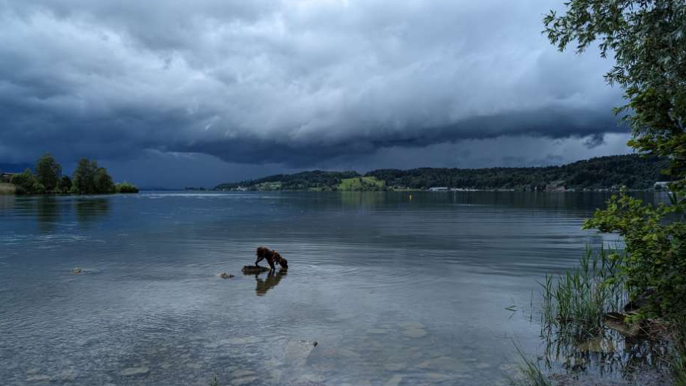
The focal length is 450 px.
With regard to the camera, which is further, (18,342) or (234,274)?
(234,274)

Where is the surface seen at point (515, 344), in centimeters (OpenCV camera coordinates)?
(512, 449, 1321)

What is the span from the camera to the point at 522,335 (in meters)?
14.0

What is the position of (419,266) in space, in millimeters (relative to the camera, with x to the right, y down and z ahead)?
(4739, 4572, 27485)

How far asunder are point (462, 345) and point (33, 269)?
24645mm

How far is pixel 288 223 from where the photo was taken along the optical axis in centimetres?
6278

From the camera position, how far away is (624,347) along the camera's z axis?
41.6 feet

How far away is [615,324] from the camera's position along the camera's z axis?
1397cm

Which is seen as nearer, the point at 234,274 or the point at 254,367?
the point at 254,367

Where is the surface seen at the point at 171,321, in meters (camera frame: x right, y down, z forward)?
(-5.92, 4.42, 15.22)

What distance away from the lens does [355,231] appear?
52.4 m

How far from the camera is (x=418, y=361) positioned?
38.5 feet

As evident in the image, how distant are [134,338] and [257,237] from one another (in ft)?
103

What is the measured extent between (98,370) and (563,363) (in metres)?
12.0

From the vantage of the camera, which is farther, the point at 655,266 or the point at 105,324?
the point at 105,324

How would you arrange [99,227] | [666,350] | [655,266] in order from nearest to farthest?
1. [655,266]
2. [666,350]
3. [99,227]

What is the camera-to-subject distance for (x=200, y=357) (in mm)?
11828

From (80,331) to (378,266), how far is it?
56.3 ft

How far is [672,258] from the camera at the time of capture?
9.48 metres

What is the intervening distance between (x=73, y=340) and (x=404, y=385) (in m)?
9.82

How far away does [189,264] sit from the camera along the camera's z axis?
91.2 feet

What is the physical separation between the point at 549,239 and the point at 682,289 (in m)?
34.1

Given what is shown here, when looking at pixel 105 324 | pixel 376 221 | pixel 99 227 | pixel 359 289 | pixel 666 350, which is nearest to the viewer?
pixel 666 350
